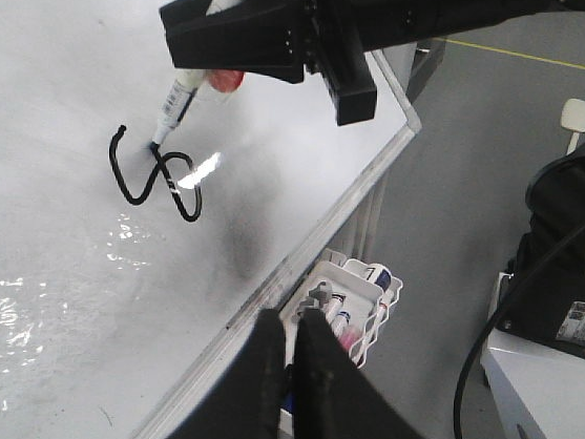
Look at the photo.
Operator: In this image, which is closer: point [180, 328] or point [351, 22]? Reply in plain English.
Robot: Going with point [351, 22].
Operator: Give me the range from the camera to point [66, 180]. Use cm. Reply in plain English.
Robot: I'd estimate 27.7 centimeters.
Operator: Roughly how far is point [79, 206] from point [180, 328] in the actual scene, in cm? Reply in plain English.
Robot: Approximately 9.1 centimeters.
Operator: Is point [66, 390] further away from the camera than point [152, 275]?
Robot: no
